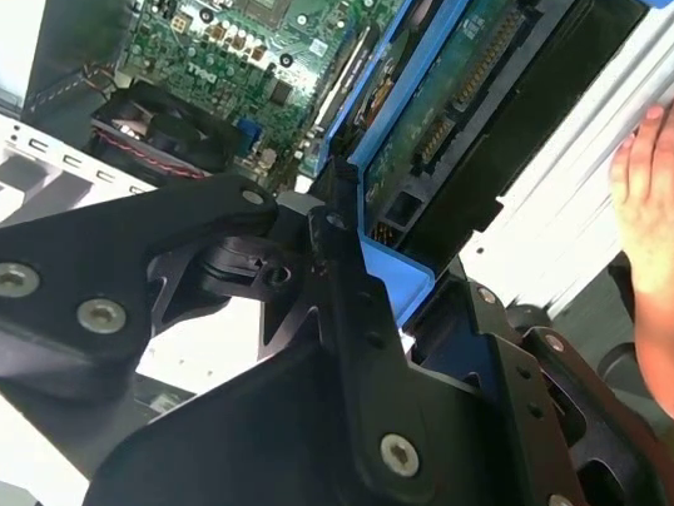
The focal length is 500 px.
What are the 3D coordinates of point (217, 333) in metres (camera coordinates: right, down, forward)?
(-0.151, 0.102, 0.638)

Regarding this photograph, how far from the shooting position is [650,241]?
49.0cm

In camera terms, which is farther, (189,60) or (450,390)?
(189,60)

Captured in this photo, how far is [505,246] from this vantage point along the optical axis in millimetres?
553

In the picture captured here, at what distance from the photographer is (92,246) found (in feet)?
0.264

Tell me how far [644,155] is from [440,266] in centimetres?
42.5

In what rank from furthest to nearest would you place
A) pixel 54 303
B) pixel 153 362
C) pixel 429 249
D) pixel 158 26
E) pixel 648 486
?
pixel 153 362 → pixel 158 26 → pixel 429 249 → pixel 648 486 → pixel 54 303

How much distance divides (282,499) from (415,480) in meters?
0.017

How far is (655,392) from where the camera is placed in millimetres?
640

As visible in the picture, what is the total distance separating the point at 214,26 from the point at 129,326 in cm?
40.6

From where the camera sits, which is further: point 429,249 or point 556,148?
point 556,148

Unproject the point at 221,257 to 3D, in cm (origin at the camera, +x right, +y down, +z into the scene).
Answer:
(-2.6, 0.1, 11.1)

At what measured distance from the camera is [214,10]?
41.3cm

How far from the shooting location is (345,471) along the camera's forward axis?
66mm

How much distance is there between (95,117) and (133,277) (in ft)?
0.945

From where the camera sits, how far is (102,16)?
14.54 inches

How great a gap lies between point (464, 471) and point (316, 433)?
0.024 meters

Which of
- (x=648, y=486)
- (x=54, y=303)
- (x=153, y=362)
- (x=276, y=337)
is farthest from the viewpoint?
(x=153, y=362)

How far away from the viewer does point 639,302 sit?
0.558 meters

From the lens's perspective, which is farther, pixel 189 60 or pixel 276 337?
pixel 189 60

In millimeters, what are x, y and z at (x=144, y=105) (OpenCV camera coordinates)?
(-145, -111, 374)

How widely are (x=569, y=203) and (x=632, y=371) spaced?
0.370 m

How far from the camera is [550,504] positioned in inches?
2.84
